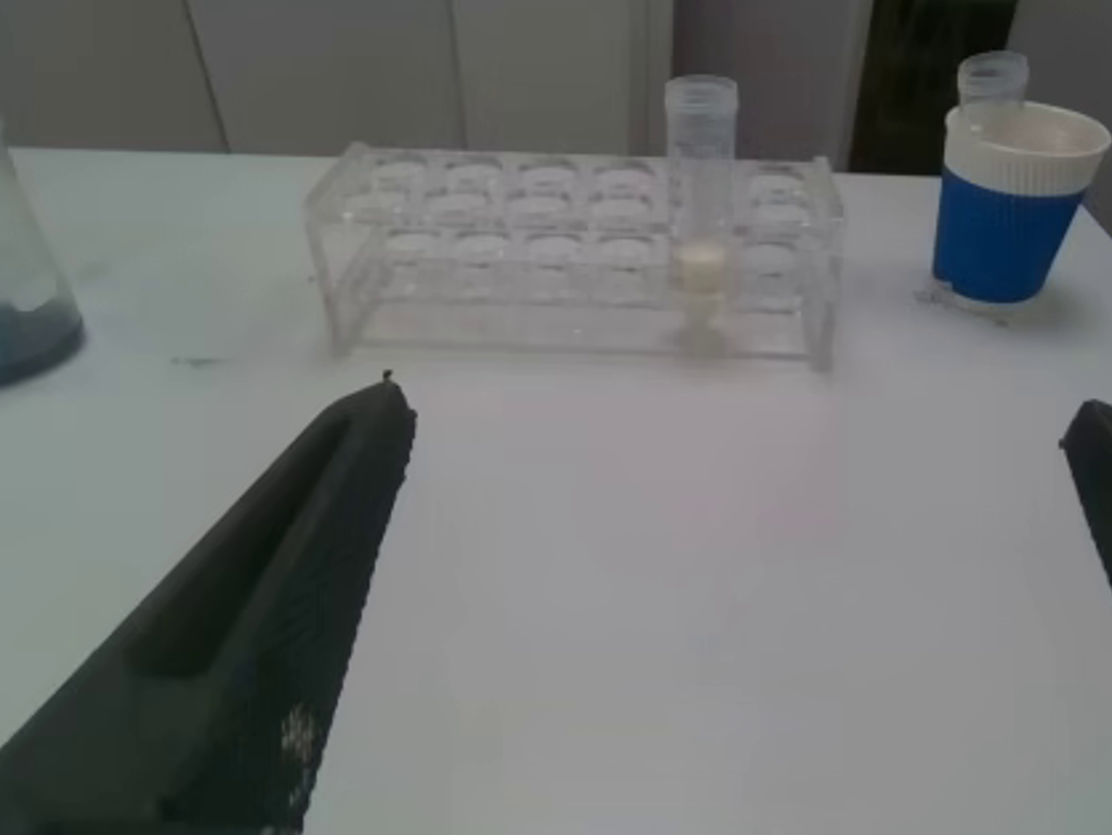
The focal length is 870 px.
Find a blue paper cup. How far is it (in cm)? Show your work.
Pixel: (1025, 160)
Endpoints: (1011, 305), (1032, 104)
Size in the image = √((1032 - 1011)² + (305 - 104)²) = 202 px
True size ≈ 9.9 cm
Depth = focal length · true size / size in the image = 870 · 9.9 / 202 = 42.6 cm
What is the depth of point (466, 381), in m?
0.397
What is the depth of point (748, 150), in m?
1.273
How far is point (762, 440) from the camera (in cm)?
37.0
